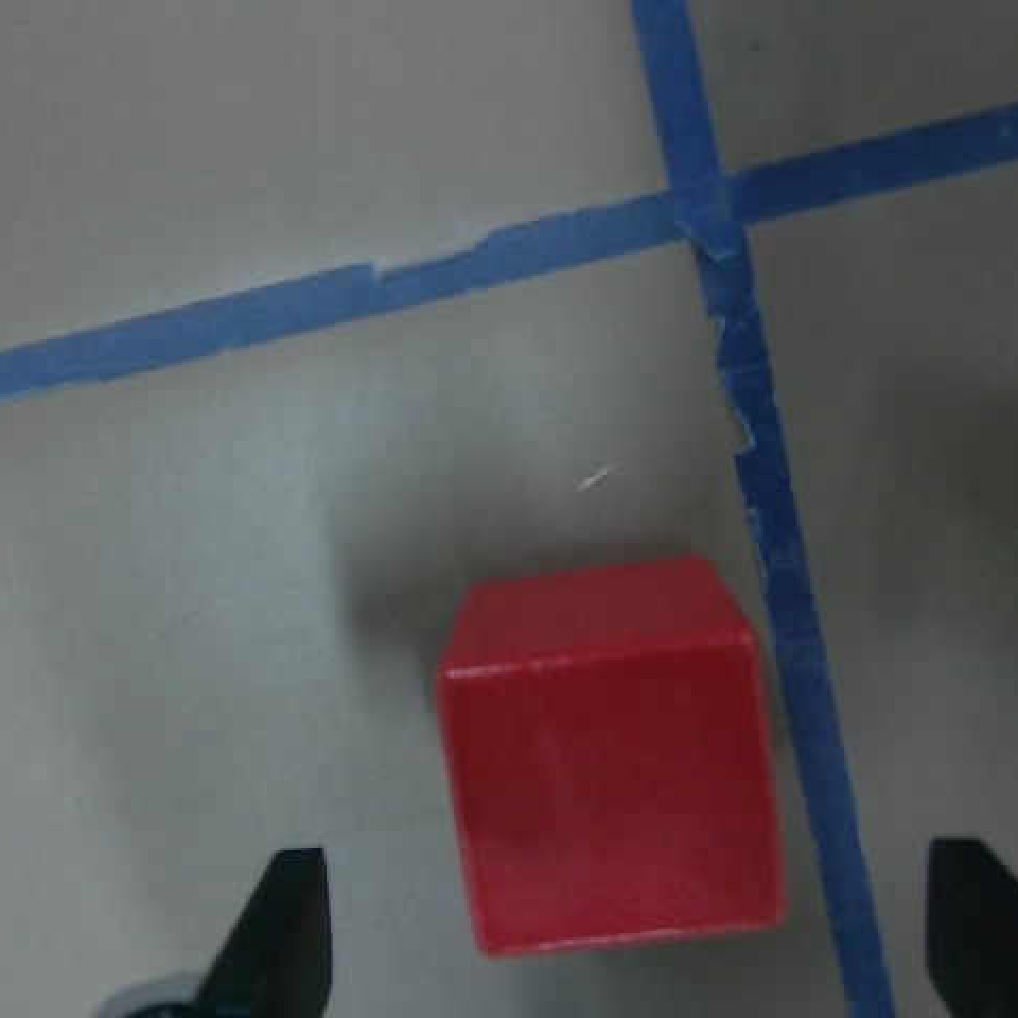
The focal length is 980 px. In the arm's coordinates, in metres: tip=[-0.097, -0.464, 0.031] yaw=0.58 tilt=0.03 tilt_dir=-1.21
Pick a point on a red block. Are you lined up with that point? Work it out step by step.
Red block: at (603, 698)
Spot straight below the gripper: (620, 865)
Gap right in the image ≈ -0.003 m
Gap up in the image ≈ 0.033 m
Image right, in the arm's axes = (cos(yaw), sin(yaw)) = (cos(0.58), sin(0.58)) = (0.836, 0.548)
Image up, in the arm's axes = (-sin(yaw), cos(yaw)) = (-0.548, 0.836)
Move = gap right × image right + gap up × image up = -0.003 × (0.836, 0.548) + 0.033 × (-0.548, 0.836) = (-0.021, 0.026) m
New position = tip + move = (-0.097, -0.464) + (-0.021, 0.026) = (-0.118, -0.438) m
Distance to move = √((-0.021)² + 0.026²) = 0.033 m
Lined up (within 0.02 m)? 0.033 ≥ 0.02, so no
